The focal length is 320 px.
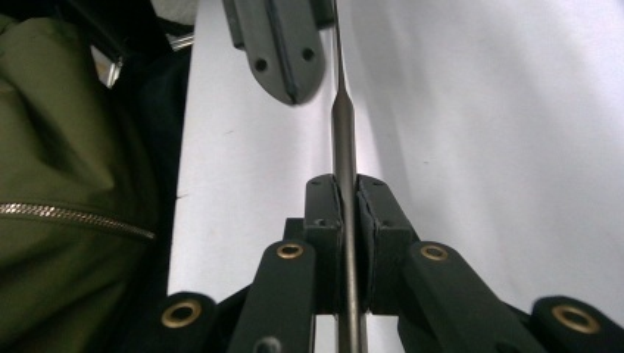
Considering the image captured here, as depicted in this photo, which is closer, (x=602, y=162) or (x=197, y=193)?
(x=602, y=162)

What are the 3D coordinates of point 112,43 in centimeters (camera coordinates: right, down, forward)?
(-19.5, -13.1, 31.1)

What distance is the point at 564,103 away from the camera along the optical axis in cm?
13.9

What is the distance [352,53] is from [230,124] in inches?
3.15

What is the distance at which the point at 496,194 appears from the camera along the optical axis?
132 millimetres

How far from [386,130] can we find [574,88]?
0.083 meters

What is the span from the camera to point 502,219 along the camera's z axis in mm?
128

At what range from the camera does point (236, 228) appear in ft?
0.516

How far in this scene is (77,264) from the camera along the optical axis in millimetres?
186

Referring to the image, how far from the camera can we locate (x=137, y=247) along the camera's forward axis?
0.726 feet

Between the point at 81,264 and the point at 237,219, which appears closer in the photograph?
the point at 237,219

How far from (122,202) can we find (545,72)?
250mm

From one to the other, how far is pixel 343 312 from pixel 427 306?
1.08 inches

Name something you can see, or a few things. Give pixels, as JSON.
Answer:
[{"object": "thin metal utensil", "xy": [343, 133]}]

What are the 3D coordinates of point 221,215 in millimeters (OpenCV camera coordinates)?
(-46, 20, 162)

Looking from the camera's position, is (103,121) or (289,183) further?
(103,121)

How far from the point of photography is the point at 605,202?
0.397 ft

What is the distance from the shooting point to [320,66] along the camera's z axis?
84mm
